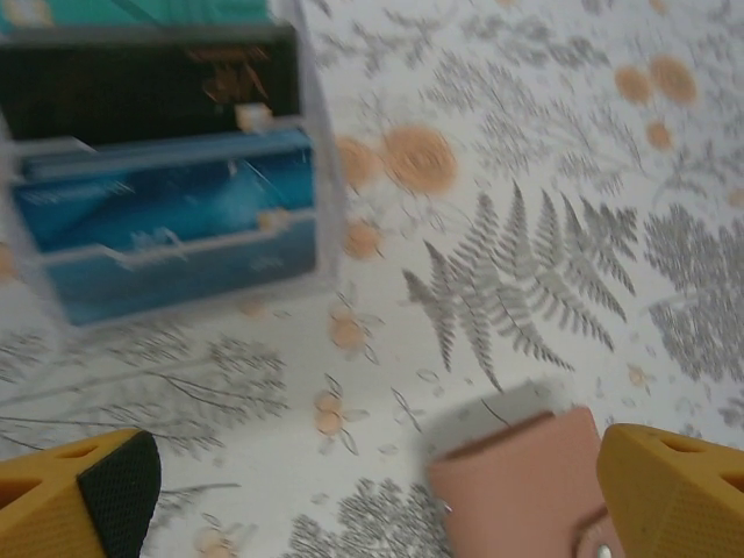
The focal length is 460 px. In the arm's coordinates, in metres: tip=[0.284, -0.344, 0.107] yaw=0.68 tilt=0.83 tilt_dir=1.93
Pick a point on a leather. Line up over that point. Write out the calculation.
Leather: at (517, 491)
Spot straight below the gripper: (300, 444)
Error right in the image: about 0.083 m
Error up in the image: about -0.020 m
Image right, in the arm's axes = (cos(yaw), sin(yaw)) = (cos(0.68), sin(0.68)) = (0.778, 0.629)
Image up, in the arm's axes = (-sin(yaw), cos(yaw)) = (-0.629, 0.778)
Move = error right * image right + error up * image up = 0.083 * (0.778, 0.629) + (-0.020) * (-0.629, 0.778) = (0.077, 0.037) m
New position = tip + move = (0.284, -0.344) + (0.077, 0.037) = (0.361, -0.307) m
Length of the move = sqrt(0.077^2 + 0.037^2) = 0.085 m
Already lined up (within 0.02 m)? 0.085 >= 0.02, so no
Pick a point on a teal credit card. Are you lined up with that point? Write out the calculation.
Teal credit card: at (215, 16)
Spot straight below the gripper: (300, 444)
Error right in the image: about -0.044 m
Error up in the image: about 0.141 m
Image right, in the arm's axes = (cos(yaw), sin(yaw)) = (cos(0.68), sin(0.68)) = (0.778, 0.629)
Image up, in the arm's axes = (-sin(yaw), cos(yaw)) = (-0.629, 0.778)
Move = error right * image right + error up * image up = -0.044 * (0.778, 0.629) + 0.141 * (-0.629, 0.778) = (-0.123, 0.082) m
New position = tip + move = (0.284, -0.344) + (-0.123, 0.082) = (0.161, -0.262) m
Length of the move = sqrt((-0.123)^2 + 0.082^2) = 0.148 m
Lined up (within 0.02 m)? 0.148 >= 0.02, so no
